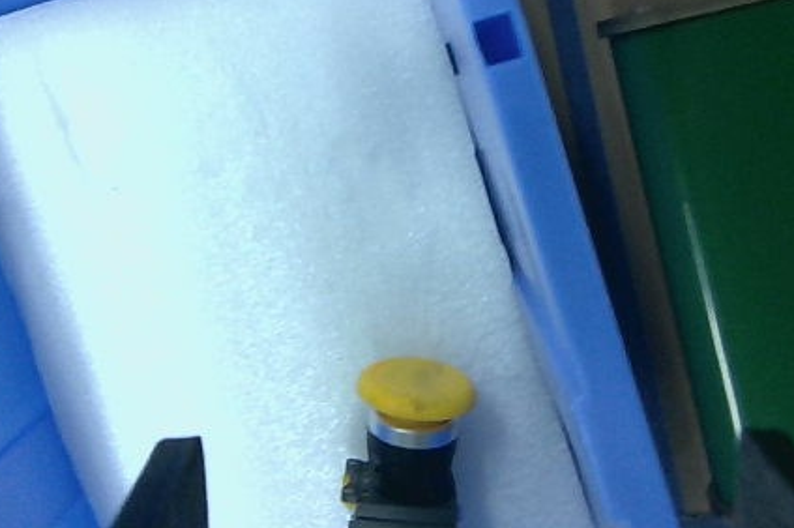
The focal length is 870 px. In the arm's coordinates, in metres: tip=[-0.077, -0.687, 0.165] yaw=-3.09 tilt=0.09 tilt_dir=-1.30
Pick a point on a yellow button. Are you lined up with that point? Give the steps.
Yellow button: at (418, 392)
Where the gripper would land: (444, 299)
Gap right in the image ≈ -0.009 m
Gap up in the image ≈ -0.024 m
Image right, in the arm's axes = (cos(yaw), sin(yaw)) = (cos(-3.09), sin(-3.09)) = (-0.999, -0.052)
Image up, in the arm's axes = (-sin(yaw), cos(yaw)) = (0.052, -0.999)
Move = gap right × image right + gap up × image up = -0.009 × (-0.999, -0.052) + (-0.024) × (0.052, -0.999) = (0.008, 0.024) m
New position = tip + move = (-0.077, -0.687) + (0.008, 0.024) = (-0.069, -0.663) m
Length of the move = √(0.008² + 0.024²) = 0.025 m
Lined up (within 0.02 m)? 0.025 ≥ 0.02, so no
